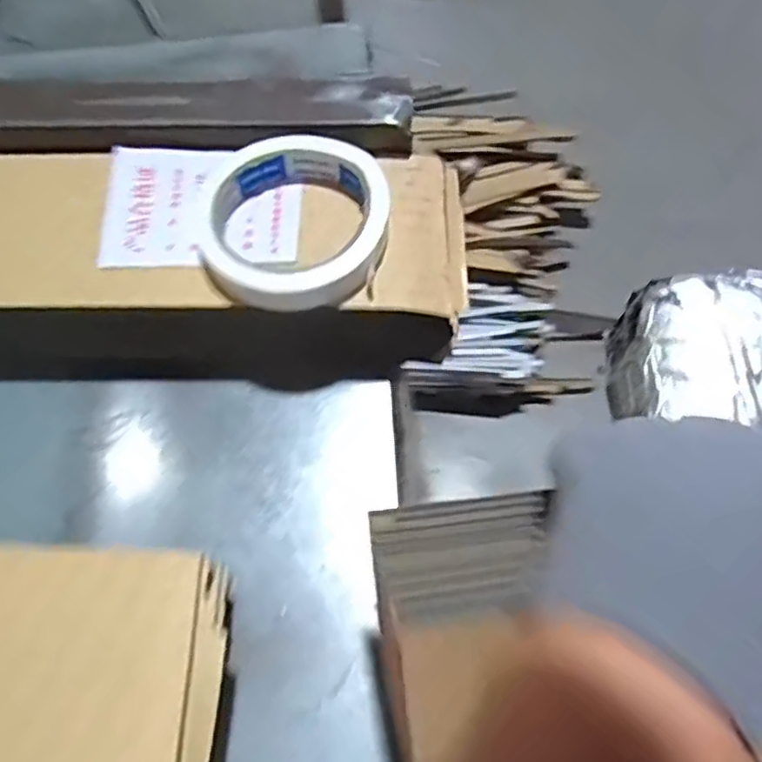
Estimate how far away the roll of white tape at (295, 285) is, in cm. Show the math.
Edge pixels: (204, 223), (389, 223)
Real span: about 9.8 cm
Apparent span = 389 - 204 = 185 px
Focal length: about 680 px
Depth = focal length * real span / apparent span = 680 * 9.8 / 185 = 36.0 cm
